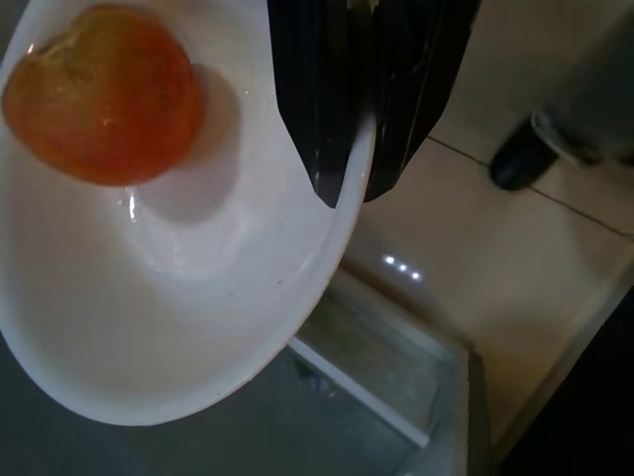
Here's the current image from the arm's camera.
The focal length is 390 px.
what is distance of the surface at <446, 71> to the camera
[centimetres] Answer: 6.9 centimetres
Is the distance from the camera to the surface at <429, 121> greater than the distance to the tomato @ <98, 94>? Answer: no
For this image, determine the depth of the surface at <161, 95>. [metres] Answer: 0.119 metres
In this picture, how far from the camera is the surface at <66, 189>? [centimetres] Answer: 14.6 centimetres
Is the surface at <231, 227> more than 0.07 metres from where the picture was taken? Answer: yes
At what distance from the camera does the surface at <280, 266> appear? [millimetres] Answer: 120 millimetres
